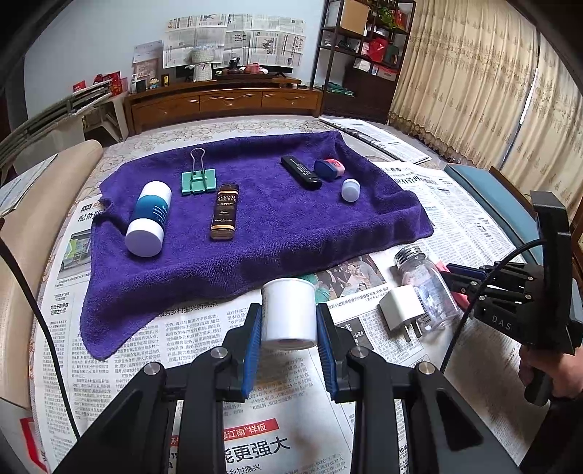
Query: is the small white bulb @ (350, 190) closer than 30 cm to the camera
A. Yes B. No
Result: A. Yes
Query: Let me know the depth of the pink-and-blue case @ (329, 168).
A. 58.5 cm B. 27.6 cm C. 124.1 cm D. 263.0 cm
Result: B. 27.6 cm
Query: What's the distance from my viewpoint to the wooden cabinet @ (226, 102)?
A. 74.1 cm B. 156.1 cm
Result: B. 156.1 cm
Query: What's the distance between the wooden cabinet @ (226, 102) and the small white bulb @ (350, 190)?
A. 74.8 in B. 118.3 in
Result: A. 74.8 in
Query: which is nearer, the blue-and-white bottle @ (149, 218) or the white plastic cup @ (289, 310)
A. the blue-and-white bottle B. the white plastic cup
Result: B. the white plastic cup
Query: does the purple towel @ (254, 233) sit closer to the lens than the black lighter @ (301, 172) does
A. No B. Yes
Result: B. Yes
